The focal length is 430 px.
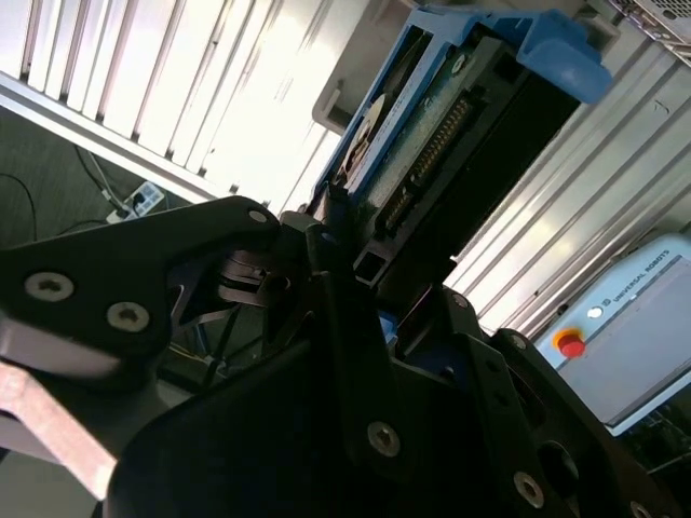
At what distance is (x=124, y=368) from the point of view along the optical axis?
0.063 m

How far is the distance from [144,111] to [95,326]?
18.33 inches

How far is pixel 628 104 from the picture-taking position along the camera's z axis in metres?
0.434

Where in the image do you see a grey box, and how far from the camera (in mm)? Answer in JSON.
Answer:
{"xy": [637, 356], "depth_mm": 563}

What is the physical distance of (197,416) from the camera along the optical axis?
0.062 metres

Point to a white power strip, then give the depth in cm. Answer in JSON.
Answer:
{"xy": [150, 196], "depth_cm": 139.6}

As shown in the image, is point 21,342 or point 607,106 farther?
point 607,106

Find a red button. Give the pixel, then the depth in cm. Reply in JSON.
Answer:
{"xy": [569, 343], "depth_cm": 52.6}

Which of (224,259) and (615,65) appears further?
(615,65)

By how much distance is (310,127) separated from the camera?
0.461m

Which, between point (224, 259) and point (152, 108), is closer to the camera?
point (224, 259)

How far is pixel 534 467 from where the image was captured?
7.4 centimetres

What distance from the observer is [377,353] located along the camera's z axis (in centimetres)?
8.1

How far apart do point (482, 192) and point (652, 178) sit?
484mm

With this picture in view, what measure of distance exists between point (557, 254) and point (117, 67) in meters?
0.542

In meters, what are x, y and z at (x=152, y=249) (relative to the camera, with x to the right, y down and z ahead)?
(-0.037, -0.001, 0.084)

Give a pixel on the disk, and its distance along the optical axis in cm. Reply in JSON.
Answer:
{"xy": [459, 114], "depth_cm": 10.3}

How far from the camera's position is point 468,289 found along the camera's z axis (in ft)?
1.844

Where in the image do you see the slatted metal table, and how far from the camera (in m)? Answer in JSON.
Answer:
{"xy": [163, 76], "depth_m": 0.439}

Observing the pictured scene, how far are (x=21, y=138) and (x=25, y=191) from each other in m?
0.184

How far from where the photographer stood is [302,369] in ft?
0.259

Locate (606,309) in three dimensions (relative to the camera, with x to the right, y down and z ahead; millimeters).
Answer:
(320, 64, 517)
